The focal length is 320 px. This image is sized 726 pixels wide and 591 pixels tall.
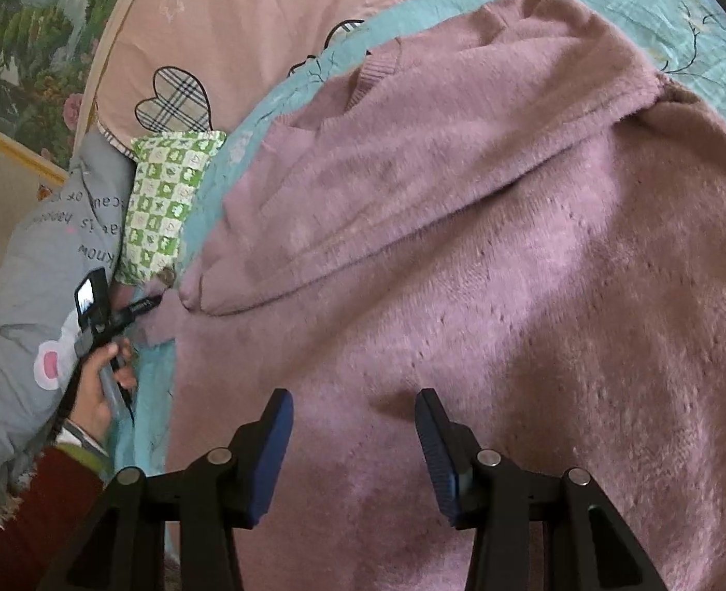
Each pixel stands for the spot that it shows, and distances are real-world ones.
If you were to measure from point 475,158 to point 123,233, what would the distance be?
672 mm

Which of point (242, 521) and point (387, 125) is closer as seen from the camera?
point (242, 521)

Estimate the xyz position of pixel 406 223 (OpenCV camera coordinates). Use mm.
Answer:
(22, -36, 158)

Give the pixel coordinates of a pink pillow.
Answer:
(232,35)

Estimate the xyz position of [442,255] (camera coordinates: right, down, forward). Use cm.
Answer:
(3.4, -1.8, 13.5)

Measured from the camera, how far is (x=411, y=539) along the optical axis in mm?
91

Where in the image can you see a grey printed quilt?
(19, 284)

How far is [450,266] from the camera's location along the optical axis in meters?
0.128

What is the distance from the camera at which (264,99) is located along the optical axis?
1.421ft

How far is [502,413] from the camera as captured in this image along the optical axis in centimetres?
10.1

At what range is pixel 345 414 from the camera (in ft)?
0.431

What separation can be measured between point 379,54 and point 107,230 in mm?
597

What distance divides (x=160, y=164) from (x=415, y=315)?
622mm

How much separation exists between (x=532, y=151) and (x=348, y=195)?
4.63 inches

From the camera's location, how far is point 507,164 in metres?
0.131

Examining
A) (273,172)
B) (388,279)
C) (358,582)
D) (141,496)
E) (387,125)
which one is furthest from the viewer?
(273,172)

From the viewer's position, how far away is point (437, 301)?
4.95 inches

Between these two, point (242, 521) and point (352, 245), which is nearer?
point (242, 521)

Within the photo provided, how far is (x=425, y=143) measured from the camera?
6.81 inches

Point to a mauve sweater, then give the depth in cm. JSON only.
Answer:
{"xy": [460, 263], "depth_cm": 12.6}
